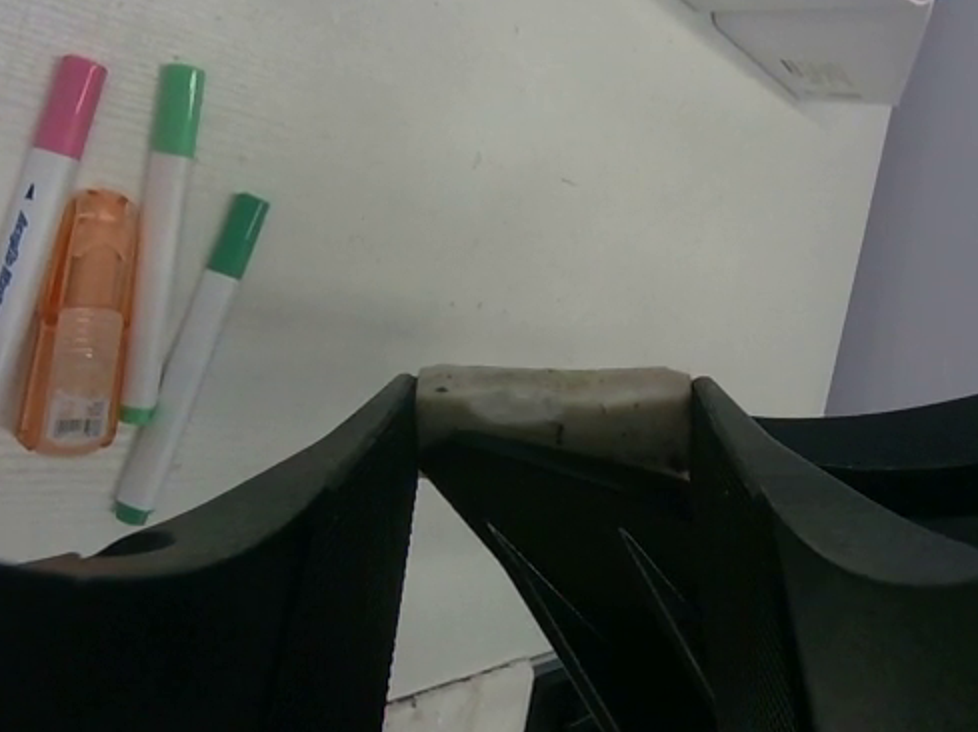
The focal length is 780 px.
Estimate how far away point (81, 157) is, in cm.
24.1
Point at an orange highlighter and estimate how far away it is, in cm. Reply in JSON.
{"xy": [85, 303], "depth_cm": 24.2}
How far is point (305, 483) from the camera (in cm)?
9.6
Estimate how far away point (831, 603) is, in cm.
7.1
